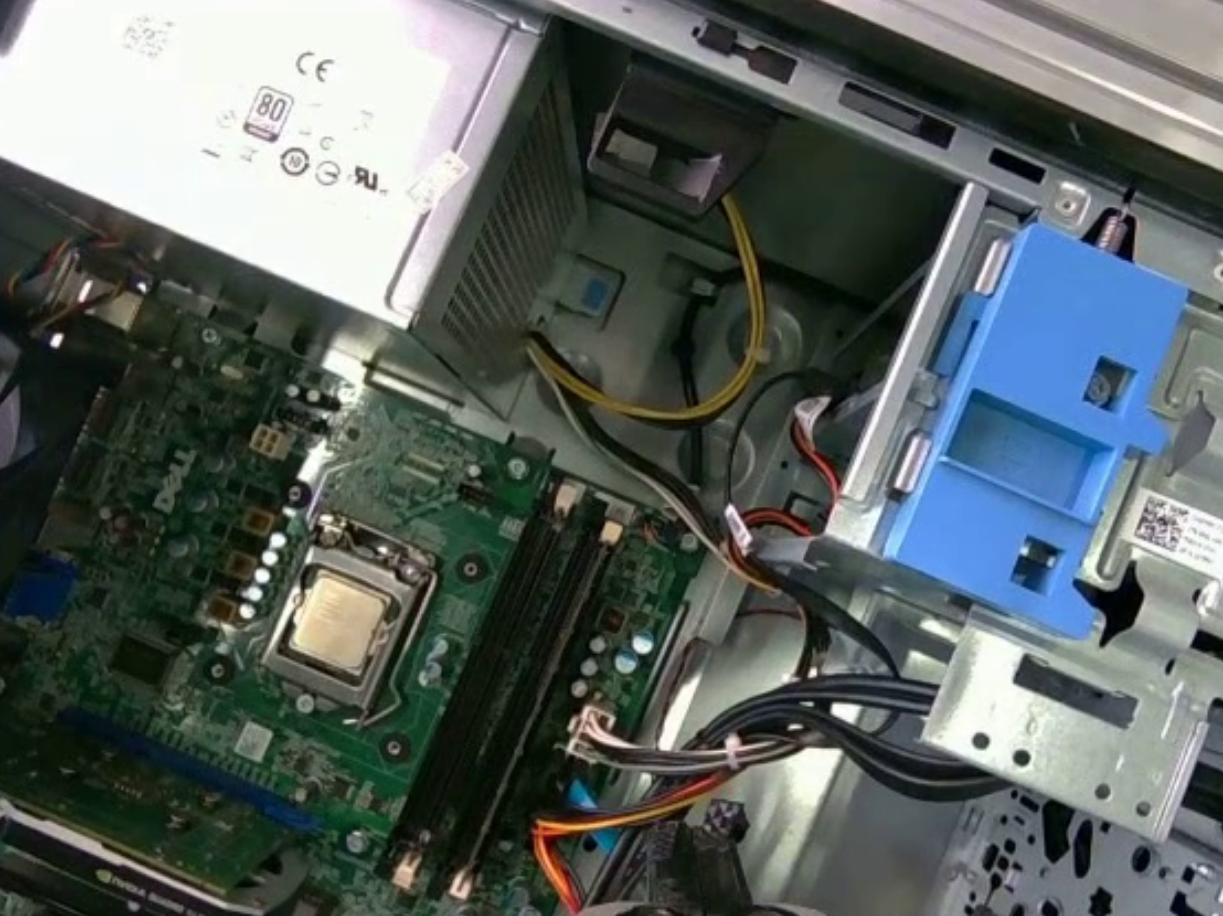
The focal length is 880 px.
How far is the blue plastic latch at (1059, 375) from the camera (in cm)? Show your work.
Actual span ≈ 8.0 cm
Edge pixels: (973, 596), (1107, 255)
Apparent span = √((1107 − 973)² + (596 − 255)²) = 366 px
Depth = focal length × actual span ÷ apparent span = 880 × 8.0 ÷ 366 = 19.2 cm
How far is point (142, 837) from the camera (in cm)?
27.3
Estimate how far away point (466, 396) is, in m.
0.349
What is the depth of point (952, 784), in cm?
23.3
